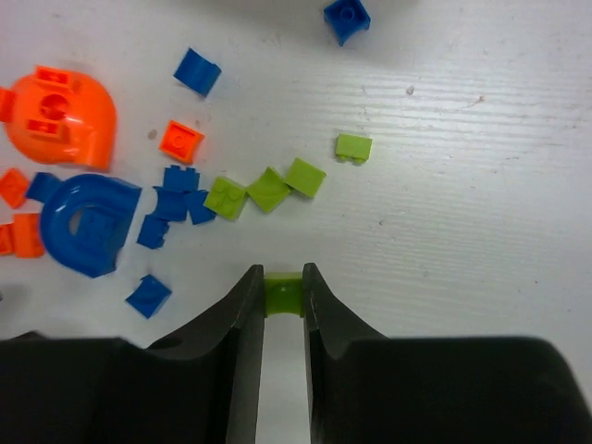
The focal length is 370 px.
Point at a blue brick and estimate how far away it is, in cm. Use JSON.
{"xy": [196, 73], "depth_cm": 17.4}
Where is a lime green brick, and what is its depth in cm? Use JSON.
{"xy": [268, 190], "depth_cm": 17.4}
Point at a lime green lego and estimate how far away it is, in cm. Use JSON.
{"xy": [305, 178], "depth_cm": 16.6}
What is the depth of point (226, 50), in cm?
17.8
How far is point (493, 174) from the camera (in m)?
0.173
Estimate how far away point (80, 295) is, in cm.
19.9
